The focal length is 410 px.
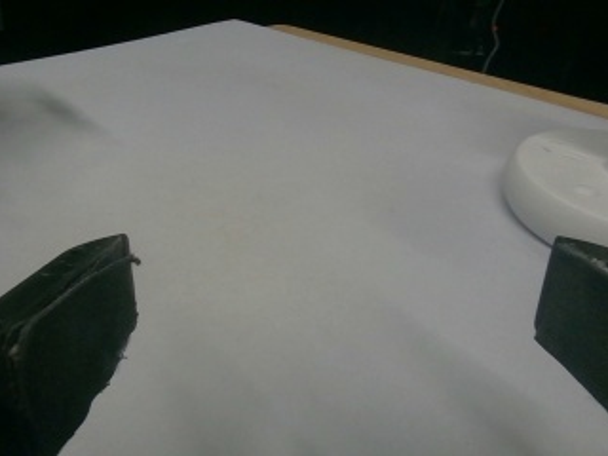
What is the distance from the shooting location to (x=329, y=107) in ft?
1.24

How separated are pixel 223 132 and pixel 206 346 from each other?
0.21 metres

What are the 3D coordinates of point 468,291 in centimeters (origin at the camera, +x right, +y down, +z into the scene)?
(7.9, 3.0, 20.0)

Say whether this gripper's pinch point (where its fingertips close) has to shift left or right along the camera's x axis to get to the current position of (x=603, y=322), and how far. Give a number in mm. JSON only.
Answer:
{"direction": "right", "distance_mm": 47}

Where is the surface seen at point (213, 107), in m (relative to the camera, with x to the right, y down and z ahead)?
(-0.082, -0.110, 0.373)

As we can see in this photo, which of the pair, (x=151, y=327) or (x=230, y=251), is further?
(x=230, y=251)

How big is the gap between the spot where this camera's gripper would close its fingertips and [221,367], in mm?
82

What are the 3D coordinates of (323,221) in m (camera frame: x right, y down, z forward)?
(0.011, -0.004, 0.242)

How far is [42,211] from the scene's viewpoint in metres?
0.24

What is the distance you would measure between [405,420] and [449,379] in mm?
26

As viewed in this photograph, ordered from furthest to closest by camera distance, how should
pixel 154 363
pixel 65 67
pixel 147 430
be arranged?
pixel 65 67
pixel 154 363
pixel 147 430

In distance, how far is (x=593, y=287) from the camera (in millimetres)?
76

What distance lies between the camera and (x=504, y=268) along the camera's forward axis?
0.21 meters

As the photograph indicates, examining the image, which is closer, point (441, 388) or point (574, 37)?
point (441, 388)

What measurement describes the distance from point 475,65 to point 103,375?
2.07m

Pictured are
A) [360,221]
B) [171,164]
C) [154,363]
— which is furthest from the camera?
[171,164]

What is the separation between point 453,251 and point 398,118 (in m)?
0.17

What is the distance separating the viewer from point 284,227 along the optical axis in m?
0.24

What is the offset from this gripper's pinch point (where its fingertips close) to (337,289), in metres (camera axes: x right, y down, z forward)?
(0.010, 0.023, 0.087)

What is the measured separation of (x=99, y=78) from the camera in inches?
16.85

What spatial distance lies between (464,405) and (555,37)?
1.92m

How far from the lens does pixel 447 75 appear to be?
0.45 metres

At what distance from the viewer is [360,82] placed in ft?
1.40

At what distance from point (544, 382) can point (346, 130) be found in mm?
233

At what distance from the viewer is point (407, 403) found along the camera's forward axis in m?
0.15

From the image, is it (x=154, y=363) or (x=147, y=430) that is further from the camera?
(x=154, y=363)

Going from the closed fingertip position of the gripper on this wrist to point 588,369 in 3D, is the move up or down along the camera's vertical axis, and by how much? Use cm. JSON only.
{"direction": "down", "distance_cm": 2.0}
